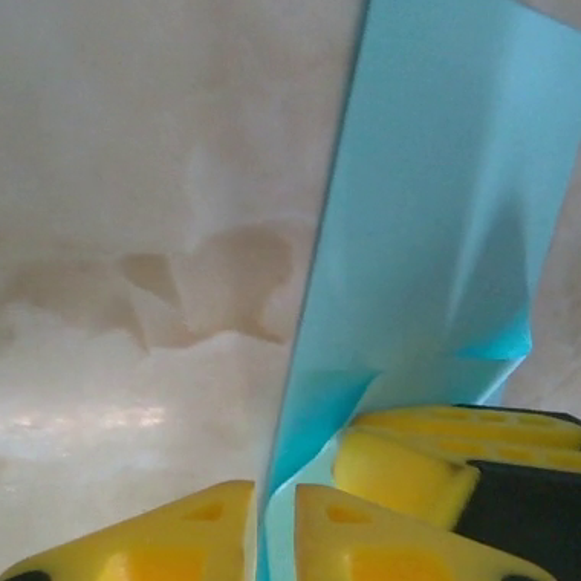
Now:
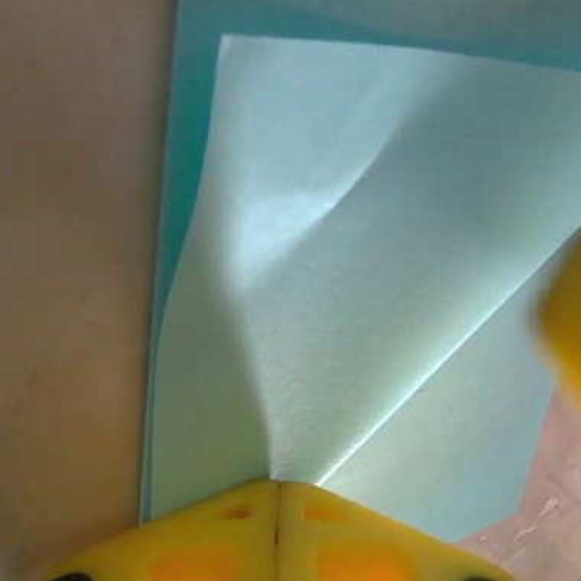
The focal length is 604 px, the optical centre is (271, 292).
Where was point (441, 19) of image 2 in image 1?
[408, 362]
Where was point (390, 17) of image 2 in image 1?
[388, 365]
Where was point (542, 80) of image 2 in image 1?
[453, 376]
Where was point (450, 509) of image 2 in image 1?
out of view
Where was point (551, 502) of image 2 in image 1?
out of view
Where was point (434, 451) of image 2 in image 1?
hidden
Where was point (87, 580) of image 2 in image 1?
on the gripper
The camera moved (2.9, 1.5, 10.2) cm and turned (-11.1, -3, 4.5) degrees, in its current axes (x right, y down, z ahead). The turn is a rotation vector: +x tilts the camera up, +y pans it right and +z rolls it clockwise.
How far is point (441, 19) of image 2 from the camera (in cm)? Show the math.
In image 1: (408, 362)
Lens distortion: small
Without the rotation = (408, 362) rotated by (11.1, 3, -4.5) degrees = (442, 232)
Shift in y = 232 - 19 = 213 px
Pixels from centre = 232 - 292 = -60 px
Depth = (focal length * move down - pixels from centre * move ahead) / shift = (604 * 1.5 - (-60) * 10.2) / 213 = (906 - (-612)) / 213 = 1518 / 213 = 7.1 cm
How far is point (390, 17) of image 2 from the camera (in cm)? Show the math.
In image 1: (388, 365)
Lens distortion: small
Without the rotation = (388, 365) rotated by (11.1, 3, -4.5) degrees = (422, 237)
Shift in y = 237 - 17 = 220 px
Pixels from centre = 237 - 292 = -55 px
Depth = (focal length * move down - pixels from centre * move ahead) / shift = (604 * 1.5 - (-55) * 10.2) / 220 = (906 - (-561)) / 220 = 1467 / 220 = 6.7 cm
